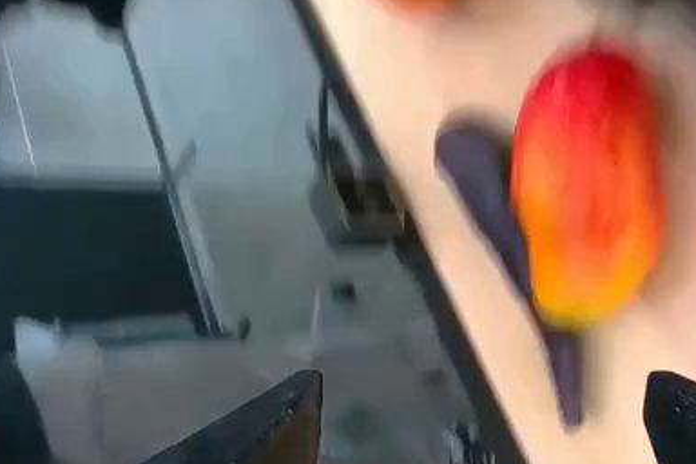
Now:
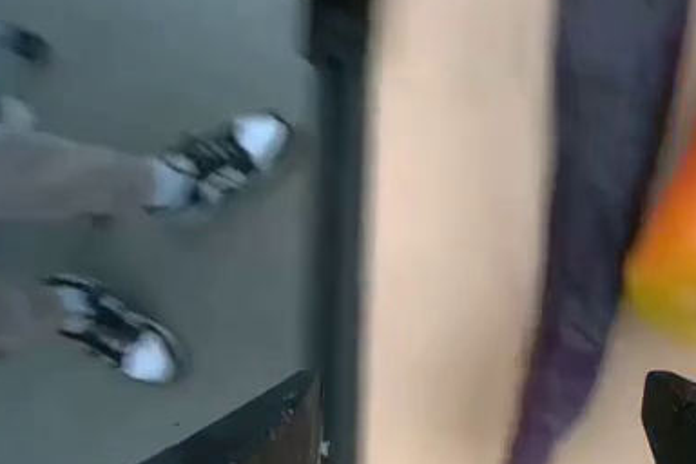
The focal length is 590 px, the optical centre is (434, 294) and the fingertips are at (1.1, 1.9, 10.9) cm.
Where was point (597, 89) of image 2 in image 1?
[497, 231]
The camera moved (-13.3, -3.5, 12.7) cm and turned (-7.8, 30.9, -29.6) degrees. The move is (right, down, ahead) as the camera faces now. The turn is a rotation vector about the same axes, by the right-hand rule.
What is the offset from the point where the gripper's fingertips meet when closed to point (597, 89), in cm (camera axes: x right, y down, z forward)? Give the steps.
Same point in image 1: (497, 231)
Lens distortion: small
Without the rotation = (497, 231) rotated by (7.8, -30.9, 29.6) degrees = (224, 98)
Shift in x = 224 − 597 = -373 px
Pixels from centre = 224 − 434 = -210 px
Depth = (focal length × move right − pixels from centre × move ahead) / shift = (590 × (-13.3) − (-210) × 12.7) / (-373) = (-7847 − (-2667)) / (-373) = -5180 / (-373) = 13.9 cm
Right of the camera = (x − centre x) × depth / focal length = (597 − 434) × 13.9 / 590 = 3.8 cm
Down from the camera = (y − centre y) × depth / focal length = (89 − 294) × 13.9 / 590 = -4.8 cm
From the fingertips = (right, down, depth) − fingertips = (3.8, -4.8, 13.9) − (1.1, 1.9, 10.9) = (2.7, -6.7, 3.0) cm
Would closing now pinch that exact spot? no
